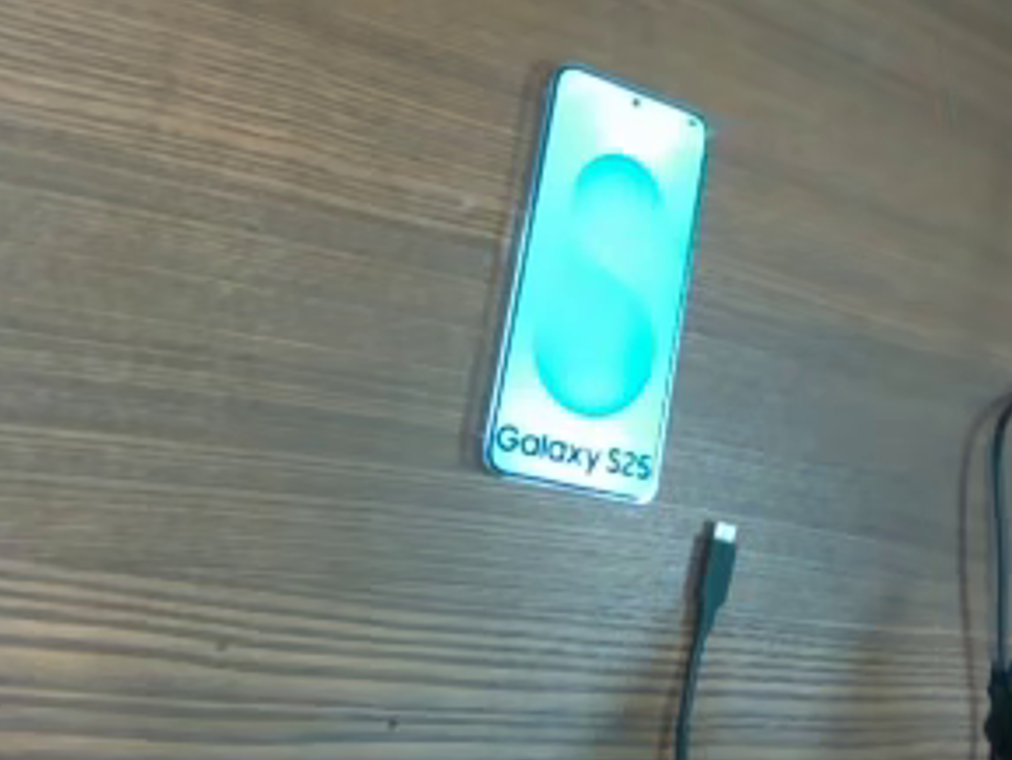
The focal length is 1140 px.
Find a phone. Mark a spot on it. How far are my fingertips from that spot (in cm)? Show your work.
Where the fingertips would meet: pixel (474, 713), depth ≈ 9.5 cm
Phone: pixel (604, 257), depth ≈ 40.4 cm
Ahead = object depth - fingertip depth = 40.4 - 9.5 = 30.9 cm
Right of the fingertips ≈ 4.3 cm
Down from the fingertips ≈ -5.3 cm
Distance = √(ahead² + right² + down²) = √(30.9² + 4.3² + (-5.3)²) = 31.6 cm
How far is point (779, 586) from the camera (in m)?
0.445
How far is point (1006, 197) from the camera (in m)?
0.528
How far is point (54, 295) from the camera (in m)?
0.320
